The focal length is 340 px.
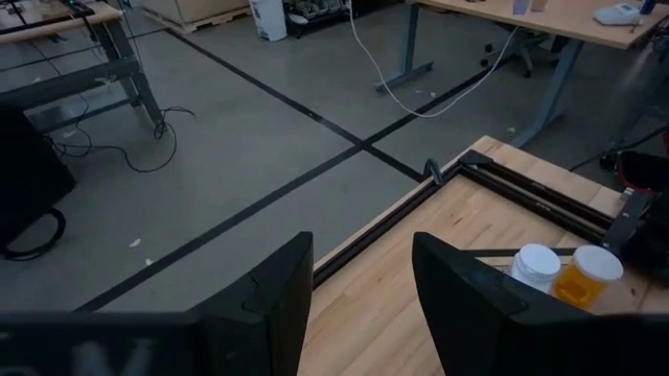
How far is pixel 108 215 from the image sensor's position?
190.7 cm

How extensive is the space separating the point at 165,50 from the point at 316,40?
1.706m

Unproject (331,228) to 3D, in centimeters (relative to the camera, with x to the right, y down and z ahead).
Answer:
(-2.7, 19.8, 180.9)

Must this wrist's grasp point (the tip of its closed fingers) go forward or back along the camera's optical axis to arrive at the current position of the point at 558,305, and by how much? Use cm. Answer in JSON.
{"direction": "back", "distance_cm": 4.7}

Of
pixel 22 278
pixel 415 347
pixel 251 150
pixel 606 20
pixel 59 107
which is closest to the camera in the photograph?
pixel 415 347

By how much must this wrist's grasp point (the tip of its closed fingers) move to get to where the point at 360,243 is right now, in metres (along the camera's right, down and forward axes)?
(0.034, 0.082, 0.538)

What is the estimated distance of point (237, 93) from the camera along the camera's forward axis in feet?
9.798

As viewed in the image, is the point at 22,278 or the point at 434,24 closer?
the point at 22,278

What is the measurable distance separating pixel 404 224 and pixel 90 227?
6.196 feet

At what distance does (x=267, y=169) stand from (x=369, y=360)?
1803 millimetres

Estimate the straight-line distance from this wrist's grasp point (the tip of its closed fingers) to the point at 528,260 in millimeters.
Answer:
309

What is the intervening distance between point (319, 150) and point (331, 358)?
190.7 centimetres

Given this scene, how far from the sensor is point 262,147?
7.773ft

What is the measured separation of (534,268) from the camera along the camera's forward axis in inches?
13.44

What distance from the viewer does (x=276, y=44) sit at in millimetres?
3848

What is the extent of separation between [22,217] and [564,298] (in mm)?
2346

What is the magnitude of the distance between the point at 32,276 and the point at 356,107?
2.283 metres

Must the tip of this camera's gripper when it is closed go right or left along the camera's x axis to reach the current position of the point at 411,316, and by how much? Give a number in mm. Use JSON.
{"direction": "right", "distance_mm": 111}

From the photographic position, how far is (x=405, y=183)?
6.759ft

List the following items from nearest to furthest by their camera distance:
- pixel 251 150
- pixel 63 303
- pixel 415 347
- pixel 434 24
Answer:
1. pixel 415 347
2. pixel 63 303
3. pixel 251 150
4. pixel 434 24

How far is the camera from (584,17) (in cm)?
186.0

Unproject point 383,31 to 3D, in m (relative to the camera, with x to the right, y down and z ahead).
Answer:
(0.555, -1.912, 4.042)

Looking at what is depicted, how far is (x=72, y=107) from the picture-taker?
103.62 inches

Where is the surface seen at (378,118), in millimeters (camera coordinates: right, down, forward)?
(326, -562, 2623)

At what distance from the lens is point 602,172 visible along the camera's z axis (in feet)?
6.770

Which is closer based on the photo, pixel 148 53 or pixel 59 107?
pixel 59 107

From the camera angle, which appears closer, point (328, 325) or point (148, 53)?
point (328, 325)
